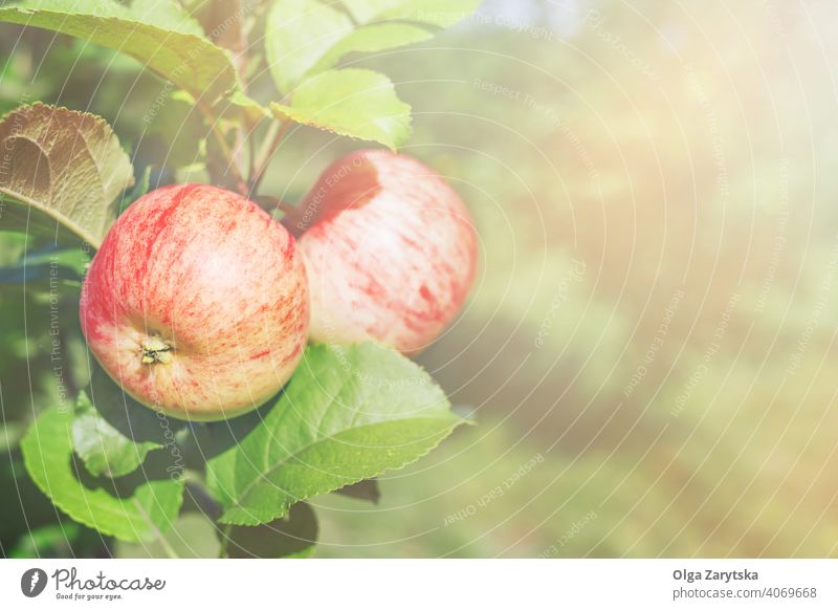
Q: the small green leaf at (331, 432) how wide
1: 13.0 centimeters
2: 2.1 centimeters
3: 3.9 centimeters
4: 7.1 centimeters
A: 3
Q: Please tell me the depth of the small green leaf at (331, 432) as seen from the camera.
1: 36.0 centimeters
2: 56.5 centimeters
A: 1
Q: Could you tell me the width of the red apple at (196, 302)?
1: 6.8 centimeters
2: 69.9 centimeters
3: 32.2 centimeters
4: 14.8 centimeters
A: 1
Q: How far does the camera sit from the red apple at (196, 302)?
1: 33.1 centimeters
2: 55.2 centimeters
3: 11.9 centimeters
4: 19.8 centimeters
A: 1
